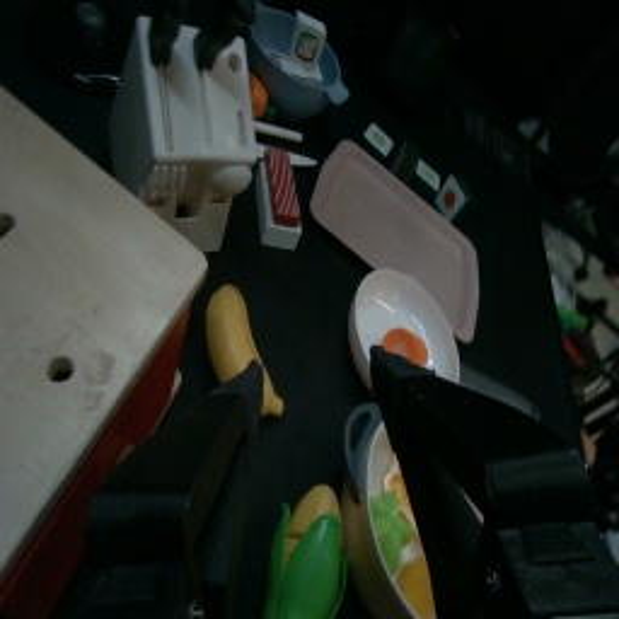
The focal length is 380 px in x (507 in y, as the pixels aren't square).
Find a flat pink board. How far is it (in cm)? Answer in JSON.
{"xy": [388, 218], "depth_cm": 43.6}
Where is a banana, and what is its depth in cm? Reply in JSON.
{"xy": [235, 344], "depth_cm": 26.3}
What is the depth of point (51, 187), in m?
0.167
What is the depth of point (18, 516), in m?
0.116
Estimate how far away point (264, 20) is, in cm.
42.1
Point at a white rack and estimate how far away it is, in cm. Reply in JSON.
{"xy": [182, 122], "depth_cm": 21.9}
